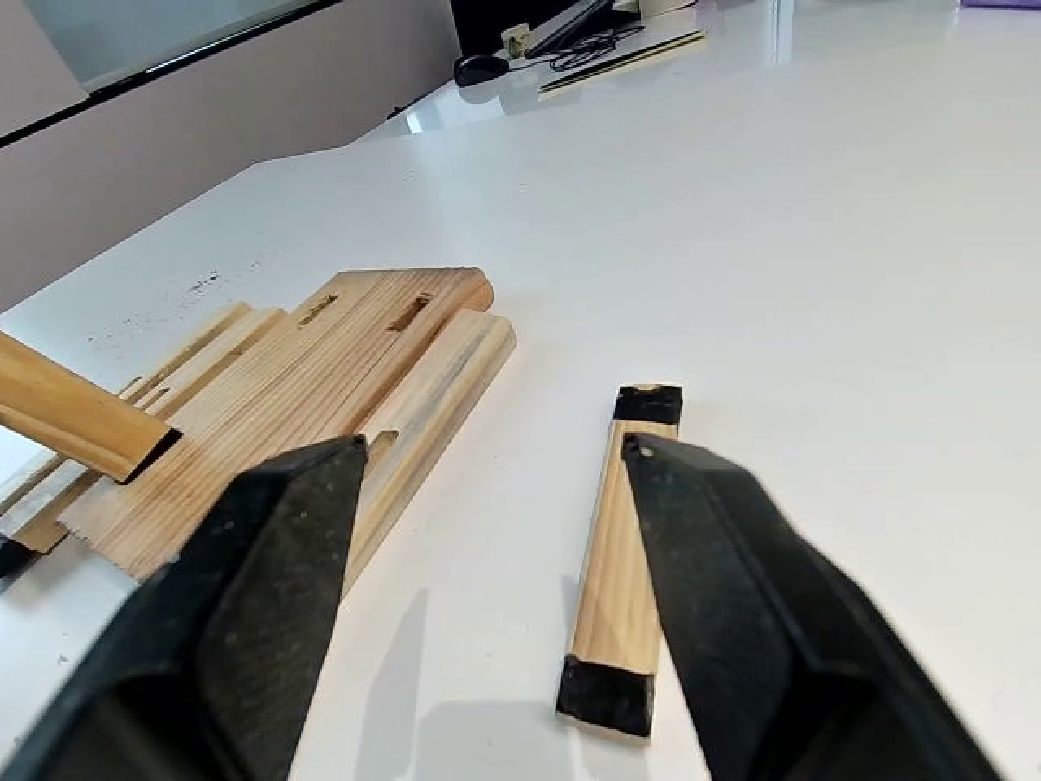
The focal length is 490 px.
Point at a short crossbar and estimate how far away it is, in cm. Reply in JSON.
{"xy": [628, 554], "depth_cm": 15.1}
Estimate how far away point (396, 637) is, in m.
0.168
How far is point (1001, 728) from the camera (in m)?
0.106
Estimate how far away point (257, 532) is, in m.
0.064
